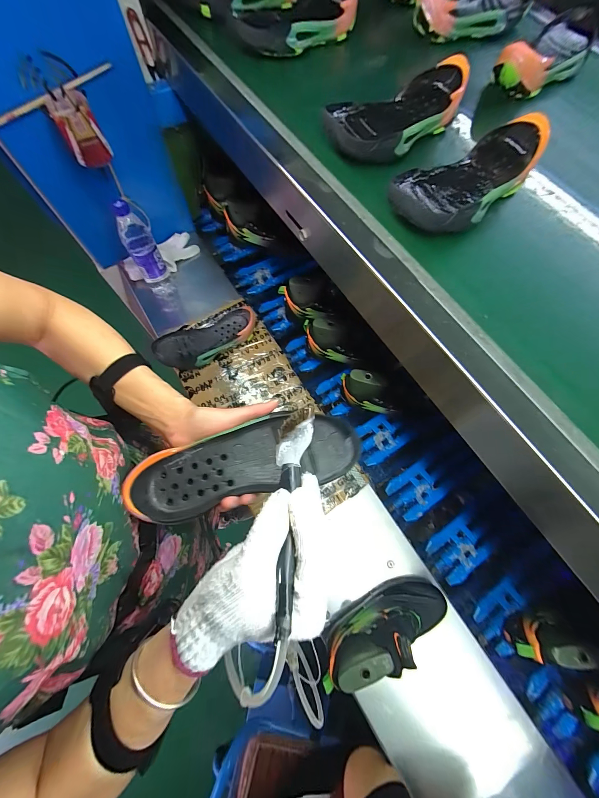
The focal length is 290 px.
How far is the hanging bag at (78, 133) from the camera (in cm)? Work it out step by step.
Edges: (59, 89), (98, 169)
Real size ≈ 16.4 cm
Size in pixels = √((98 − 59)² + (169 − 89)²) = 89 px
Depth = focal length × real size / size in pixels = 290 × 16.4 / 89 = 53.4 cm
